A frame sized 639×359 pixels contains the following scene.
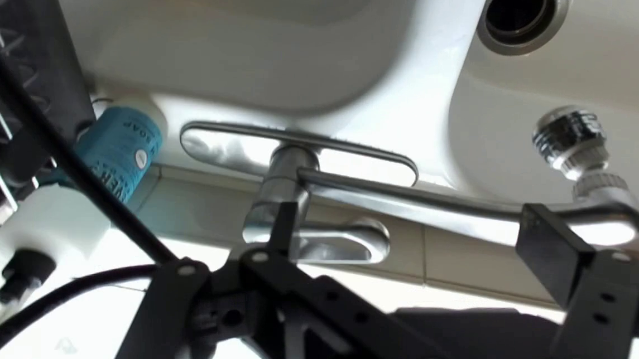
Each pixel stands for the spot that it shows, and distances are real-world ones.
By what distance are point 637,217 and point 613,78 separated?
1.597ft

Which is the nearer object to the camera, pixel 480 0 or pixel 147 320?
pixel 147 320

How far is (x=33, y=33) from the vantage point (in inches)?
13.94

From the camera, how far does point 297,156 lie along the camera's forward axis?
0.411 meters

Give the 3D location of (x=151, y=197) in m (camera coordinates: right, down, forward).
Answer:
(-0.187, 0.020, 0.462)

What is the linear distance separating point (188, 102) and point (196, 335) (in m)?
0.346

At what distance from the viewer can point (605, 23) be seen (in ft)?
1.706

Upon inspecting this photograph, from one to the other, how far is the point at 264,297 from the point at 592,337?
73 millimetres

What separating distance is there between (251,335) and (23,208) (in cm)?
26.7

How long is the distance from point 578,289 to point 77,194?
32.3 cm

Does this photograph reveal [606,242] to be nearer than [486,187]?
Yes

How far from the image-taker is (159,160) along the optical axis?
46.2 cm

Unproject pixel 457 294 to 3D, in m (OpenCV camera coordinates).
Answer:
(0.138, 0.115, 0.406)

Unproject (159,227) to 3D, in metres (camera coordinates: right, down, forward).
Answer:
(-0.168, 0.051, 0.435)

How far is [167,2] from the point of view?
20.84 inches

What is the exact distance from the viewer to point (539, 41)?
55.7 centimetres

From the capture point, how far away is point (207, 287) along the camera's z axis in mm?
106

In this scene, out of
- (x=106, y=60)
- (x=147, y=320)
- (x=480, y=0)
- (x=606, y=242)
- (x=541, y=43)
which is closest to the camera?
(x=147, y=320)

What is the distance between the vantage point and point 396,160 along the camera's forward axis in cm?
41.1

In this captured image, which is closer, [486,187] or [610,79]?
[486,187]

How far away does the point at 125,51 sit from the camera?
0.415 metres

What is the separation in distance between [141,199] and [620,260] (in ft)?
1.458

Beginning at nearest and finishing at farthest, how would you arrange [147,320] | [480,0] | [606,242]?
[147,320], [606,242], [480,0]
